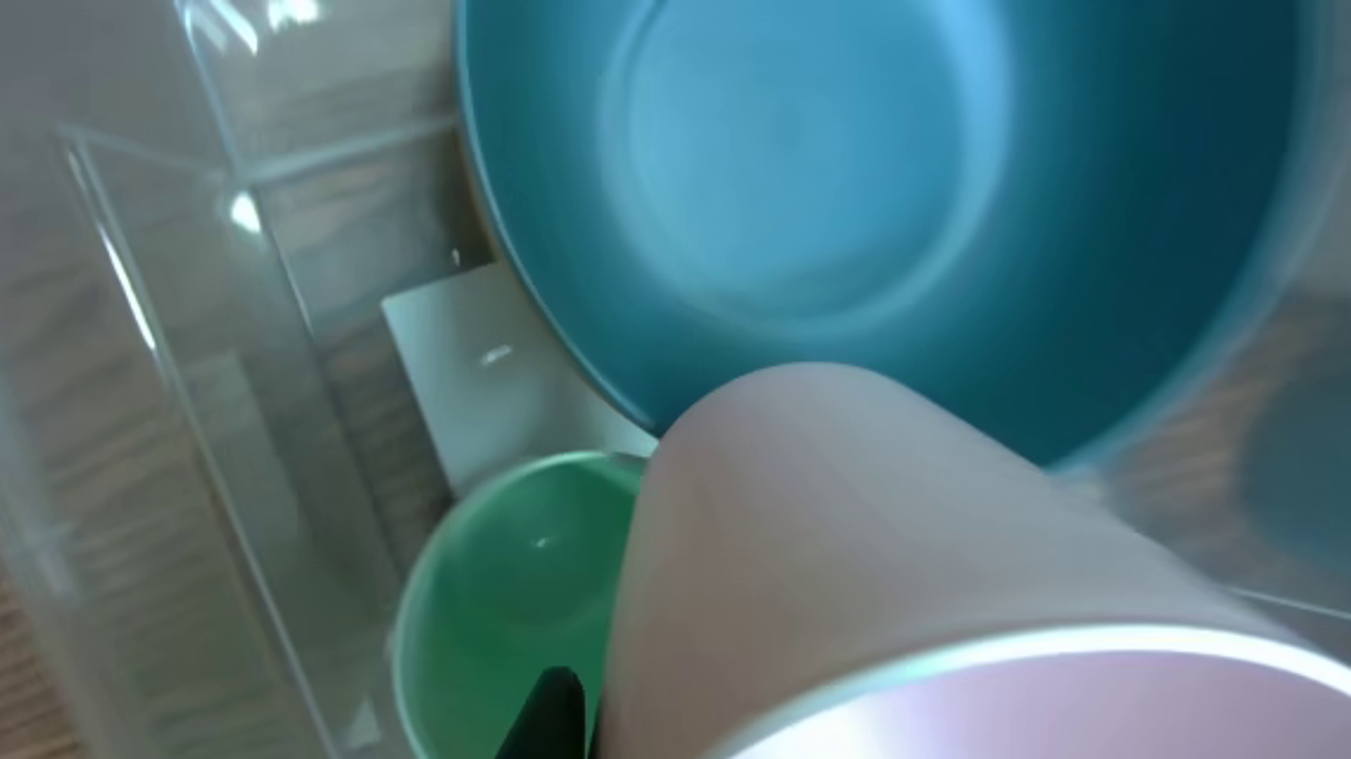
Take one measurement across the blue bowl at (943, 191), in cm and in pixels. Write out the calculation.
Actual size ≈ 16.0 cm
Opposite edges: (498, 233), (1271, 233)
Size in pixels = 1271 − 498 = 773 px
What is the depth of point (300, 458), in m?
0.222
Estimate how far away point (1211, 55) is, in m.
0.171
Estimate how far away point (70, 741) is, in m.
0.220
